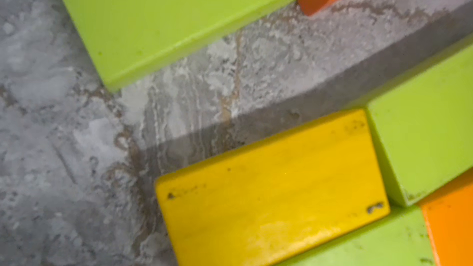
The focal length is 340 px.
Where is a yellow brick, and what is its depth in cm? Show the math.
Pixel: (293, 190)
Endpoints: (171, 240), (377, 162)
Apparent size = √((377 − 171)² + (240 − 162)²) = 220 px
Actual size ≈ 5.3 cm
Depth = focal length × actual size / apparent size = 340 × 5.3 / 220 = 8.2 cm
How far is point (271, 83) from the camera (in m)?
0.091
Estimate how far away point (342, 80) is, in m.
0.094
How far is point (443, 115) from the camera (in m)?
0.086
